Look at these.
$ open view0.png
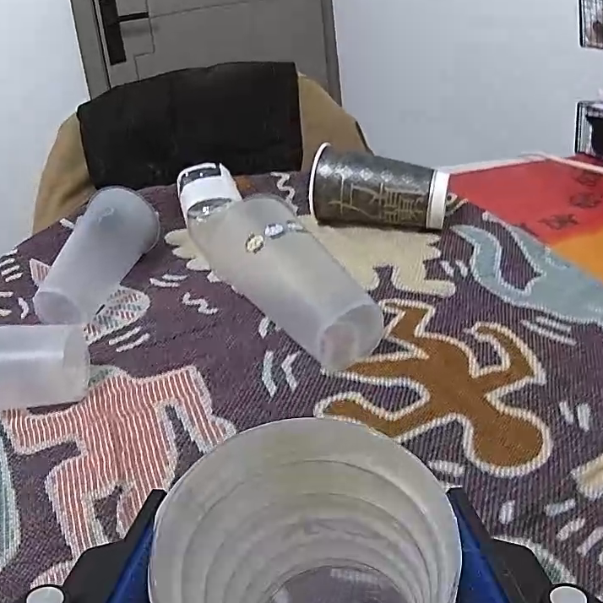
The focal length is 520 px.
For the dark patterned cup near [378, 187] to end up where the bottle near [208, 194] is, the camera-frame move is 17 centimeters to the left, 0 centimeters down and 1 centimeter forward.
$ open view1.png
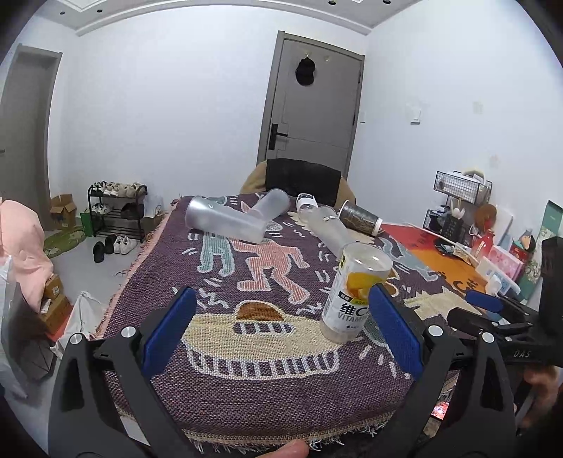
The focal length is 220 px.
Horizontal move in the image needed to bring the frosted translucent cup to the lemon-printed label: right.
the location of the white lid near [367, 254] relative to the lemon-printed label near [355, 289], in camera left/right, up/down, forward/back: 2 centimeters to the right, 4 centimeters up and 2 centimeters forward
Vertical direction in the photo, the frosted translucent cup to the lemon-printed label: down.
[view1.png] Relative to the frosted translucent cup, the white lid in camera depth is closer.
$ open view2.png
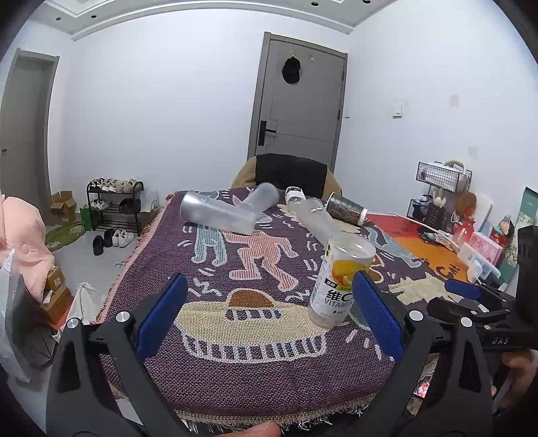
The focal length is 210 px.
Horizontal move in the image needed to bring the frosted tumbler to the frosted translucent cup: right.
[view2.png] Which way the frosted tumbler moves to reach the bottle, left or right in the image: right.
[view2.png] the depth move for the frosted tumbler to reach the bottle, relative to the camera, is closer
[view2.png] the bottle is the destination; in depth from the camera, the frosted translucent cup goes closer
